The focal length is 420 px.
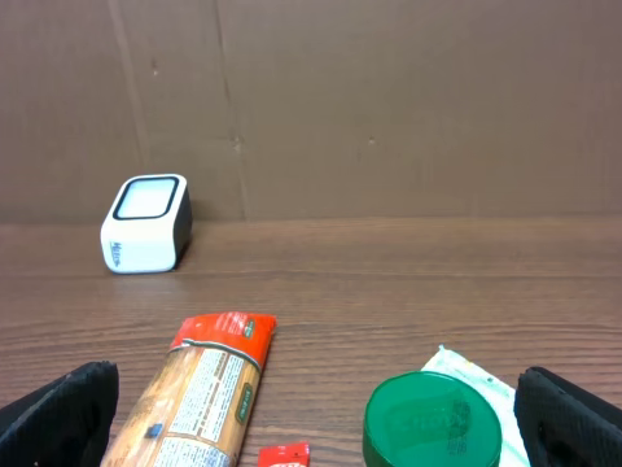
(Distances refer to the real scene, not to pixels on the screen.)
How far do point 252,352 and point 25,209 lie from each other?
0.585 meters

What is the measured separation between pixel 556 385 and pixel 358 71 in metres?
0.532

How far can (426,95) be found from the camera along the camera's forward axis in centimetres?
55.6

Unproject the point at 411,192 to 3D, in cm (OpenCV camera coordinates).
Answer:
(14.7, -6.0, 61.3)

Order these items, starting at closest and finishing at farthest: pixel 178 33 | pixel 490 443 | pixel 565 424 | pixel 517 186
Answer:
pixel 565 424 → pixel 490 443 → pixel 178 33 → pixel 517 186

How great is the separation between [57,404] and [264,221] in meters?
0.573

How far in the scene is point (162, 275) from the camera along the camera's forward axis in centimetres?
51.2

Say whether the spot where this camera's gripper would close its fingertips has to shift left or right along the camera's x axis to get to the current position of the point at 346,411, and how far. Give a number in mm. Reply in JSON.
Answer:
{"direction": "right", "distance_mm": 26}

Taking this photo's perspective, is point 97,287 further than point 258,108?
No

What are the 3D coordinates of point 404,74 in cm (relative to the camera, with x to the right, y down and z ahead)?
(12.3, -20.8, 54.8)

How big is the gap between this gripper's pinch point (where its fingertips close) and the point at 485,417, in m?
0.141

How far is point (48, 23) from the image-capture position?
56.9 centimetres

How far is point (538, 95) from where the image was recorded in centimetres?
54.1

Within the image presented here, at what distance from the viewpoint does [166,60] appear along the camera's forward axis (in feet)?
1.878

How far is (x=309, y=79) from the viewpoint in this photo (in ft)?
1.847

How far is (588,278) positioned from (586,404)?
1.482 feet

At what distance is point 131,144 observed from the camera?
0.631 metres

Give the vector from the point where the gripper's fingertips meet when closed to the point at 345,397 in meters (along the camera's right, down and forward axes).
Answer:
(0.026, 0.092, 0.229)

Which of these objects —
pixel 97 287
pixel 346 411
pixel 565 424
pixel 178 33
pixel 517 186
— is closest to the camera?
pixel 565 424

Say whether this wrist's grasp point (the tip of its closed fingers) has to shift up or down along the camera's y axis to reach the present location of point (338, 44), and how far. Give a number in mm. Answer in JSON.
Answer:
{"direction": "up", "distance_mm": 278}

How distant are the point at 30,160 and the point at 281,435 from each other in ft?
2.029

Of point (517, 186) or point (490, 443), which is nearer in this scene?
point (490, 443)

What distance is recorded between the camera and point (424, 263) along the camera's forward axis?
19.58 inches

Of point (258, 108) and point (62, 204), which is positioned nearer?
point (258, 108)

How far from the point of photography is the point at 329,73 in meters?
0.557

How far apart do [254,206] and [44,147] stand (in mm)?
340

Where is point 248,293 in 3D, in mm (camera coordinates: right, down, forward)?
(-69, 66, 464)
